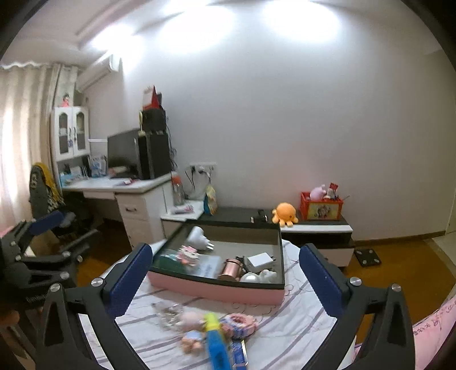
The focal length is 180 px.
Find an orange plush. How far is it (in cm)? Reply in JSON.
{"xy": [284, 213], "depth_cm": 116.4}
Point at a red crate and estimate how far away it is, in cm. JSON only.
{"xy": [327, 210], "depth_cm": 115.6}
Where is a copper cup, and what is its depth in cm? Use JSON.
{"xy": [231, 269], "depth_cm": 32.9}
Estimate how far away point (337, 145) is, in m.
1.19
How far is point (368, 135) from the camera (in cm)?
107.0
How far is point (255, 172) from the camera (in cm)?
142.5
